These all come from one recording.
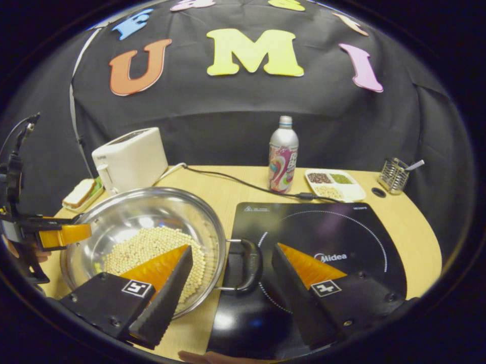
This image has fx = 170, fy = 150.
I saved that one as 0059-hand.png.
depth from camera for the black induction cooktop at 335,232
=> approx. 21.3 centimeters
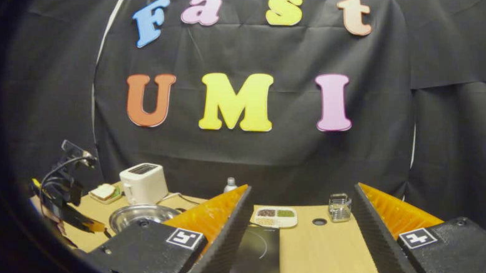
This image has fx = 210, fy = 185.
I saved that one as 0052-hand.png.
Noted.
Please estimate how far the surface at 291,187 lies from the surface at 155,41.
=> approx. 116.0 centimeters
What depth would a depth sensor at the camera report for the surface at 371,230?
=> approx. 8.7 centimeters
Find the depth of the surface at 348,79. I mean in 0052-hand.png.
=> approx. 81.4 centimeters
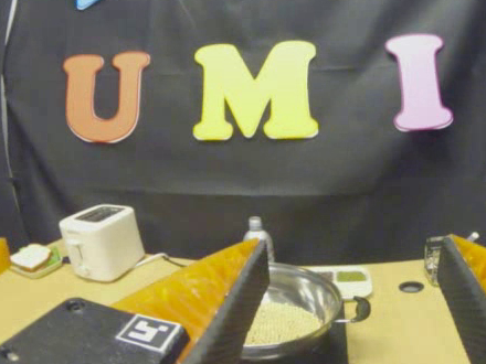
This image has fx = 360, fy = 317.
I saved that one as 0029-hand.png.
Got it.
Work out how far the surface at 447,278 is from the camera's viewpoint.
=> approx. 12.3 centimeters
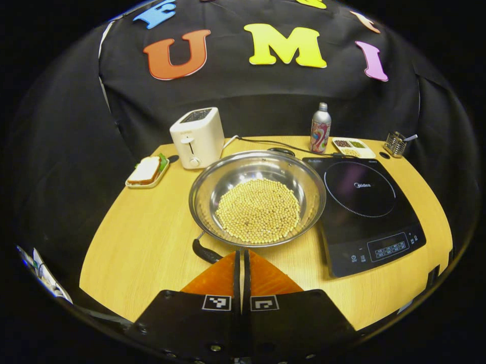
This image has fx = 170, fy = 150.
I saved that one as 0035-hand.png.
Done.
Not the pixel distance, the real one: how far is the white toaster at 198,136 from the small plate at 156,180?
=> approx. 19.5 centimeters
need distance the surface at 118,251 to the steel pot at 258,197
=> approx. 37.5 centimeters
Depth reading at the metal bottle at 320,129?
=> approx. 42.8 centimeters
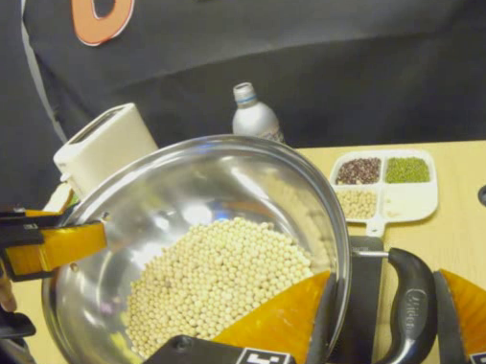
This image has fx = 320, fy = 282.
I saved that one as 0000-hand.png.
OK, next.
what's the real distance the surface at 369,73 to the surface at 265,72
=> approx. 22.1 centimeters
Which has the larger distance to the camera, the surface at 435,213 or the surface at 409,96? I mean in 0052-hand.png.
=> the surface at 409,96
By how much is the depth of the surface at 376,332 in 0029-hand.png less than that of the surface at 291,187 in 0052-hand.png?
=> 39.2 centimeters
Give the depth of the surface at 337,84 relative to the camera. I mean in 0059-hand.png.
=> approx. 44.1 centimeters
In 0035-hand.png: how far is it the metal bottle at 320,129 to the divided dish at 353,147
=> approx. 16.1 centimeters
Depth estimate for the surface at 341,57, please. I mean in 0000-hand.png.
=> approx. 52.7 centimeters
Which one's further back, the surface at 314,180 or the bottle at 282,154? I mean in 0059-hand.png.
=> the surface at 314,180
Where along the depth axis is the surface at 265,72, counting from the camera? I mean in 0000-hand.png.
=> approx. 62.0 centimeters
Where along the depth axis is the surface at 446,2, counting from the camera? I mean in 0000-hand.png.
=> approx. 35.5 centimeters
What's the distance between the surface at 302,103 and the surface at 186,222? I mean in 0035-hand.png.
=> approx. 68.3 centimeters
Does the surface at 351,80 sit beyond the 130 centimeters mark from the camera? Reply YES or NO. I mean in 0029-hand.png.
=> NO
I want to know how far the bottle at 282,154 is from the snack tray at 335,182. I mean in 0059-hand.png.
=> approx. 19.7 centimeters
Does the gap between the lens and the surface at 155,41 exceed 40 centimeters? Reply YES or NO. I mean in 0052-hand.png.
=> YES
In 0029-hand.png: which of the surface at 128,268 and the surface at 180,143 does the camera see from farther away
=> the surface at 180,143
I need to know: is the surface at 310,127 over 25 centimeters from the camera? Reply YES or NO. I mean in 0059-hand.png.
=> YES
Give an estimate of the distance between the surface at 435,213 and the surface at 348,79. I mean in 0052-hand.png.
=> approx. 85.6 centimeters
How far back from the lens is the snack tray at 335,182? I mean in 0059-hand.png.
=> approx. 40.8 centimeters
